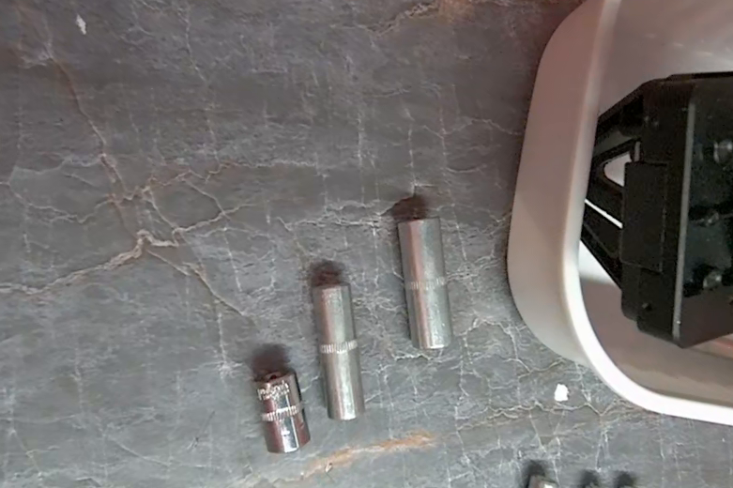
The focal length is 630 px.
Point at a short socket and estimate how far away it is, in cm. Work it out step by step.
Pixel: (282, 409)
Opposite edges: (275, 372), (289, 452)
Apparent size = sqrt((289 - 275)**2 + (452 - 372)**2) = 81 px
Actual size ~ 2.9 cm
Distance = focal length * actual size / apparent size = 630 * 2.9 / 81 = 22.6 cm
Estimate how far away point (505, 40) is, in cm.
26.6
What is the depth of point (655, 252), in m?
0.177
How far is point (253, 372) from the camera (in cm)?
24.0
